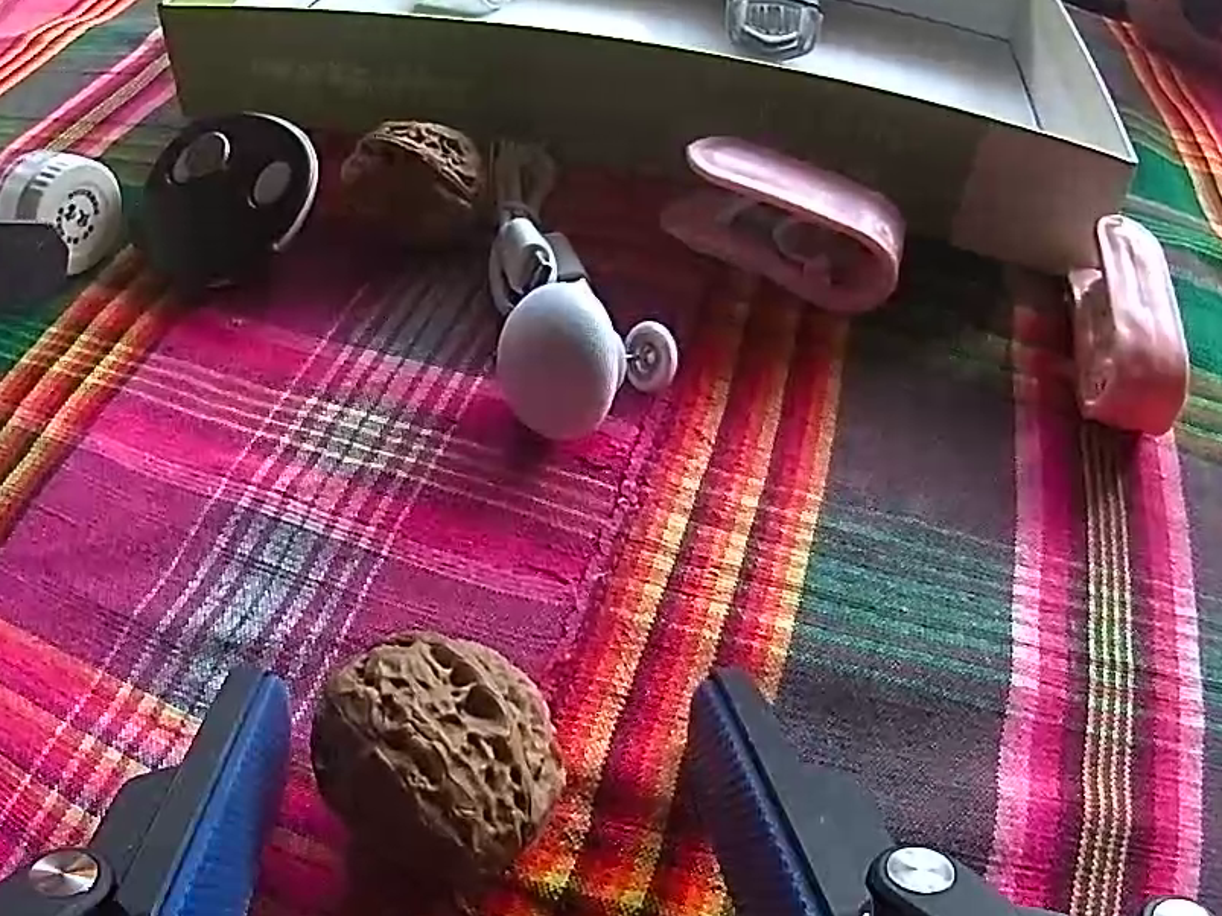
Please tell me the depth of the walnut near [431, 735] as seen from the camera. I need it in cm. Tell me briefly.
10.4 cm.
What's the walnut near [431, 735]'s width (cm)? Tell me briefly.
Around 3.1 cm, I'd say.
